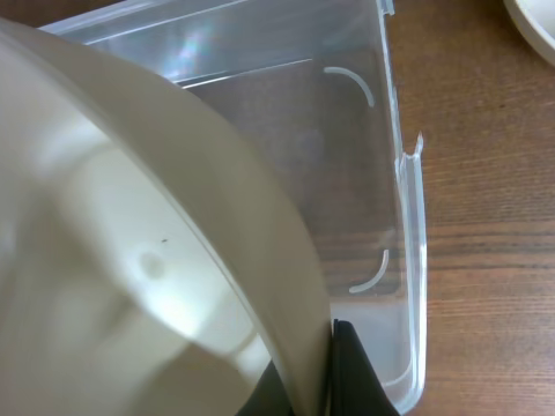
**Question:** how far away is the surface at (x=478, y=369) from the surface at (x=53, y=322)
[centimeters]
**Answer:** Roughly 23.4 cm.

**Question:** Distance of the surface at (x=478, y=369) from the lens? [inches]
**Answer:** Roughly 8.9 in.

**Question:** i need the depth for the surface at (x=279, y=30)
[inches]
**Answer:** Roughly 9.4 in.

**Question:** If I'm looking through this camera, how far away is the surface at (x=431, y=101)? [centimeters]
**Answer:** Roughly 21.4 cm.

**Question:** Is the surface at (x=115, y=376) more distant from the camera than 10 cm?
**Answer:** Yes.

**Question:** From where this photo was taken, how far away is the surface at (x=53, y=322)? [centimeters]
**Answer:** Roughly 15.4 cm.

